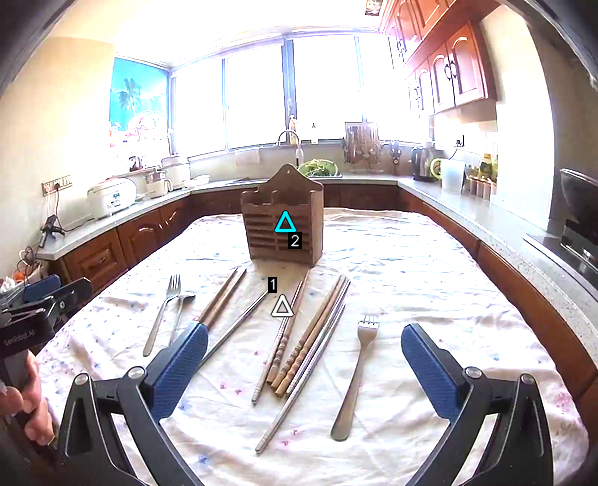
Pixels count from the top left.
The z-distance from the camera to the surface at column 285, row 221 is 40.4 cm.
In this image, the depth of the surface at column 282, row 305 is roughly 32.0 cm.
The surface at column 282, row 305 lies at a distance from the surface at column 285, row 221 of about 15.6 cm.
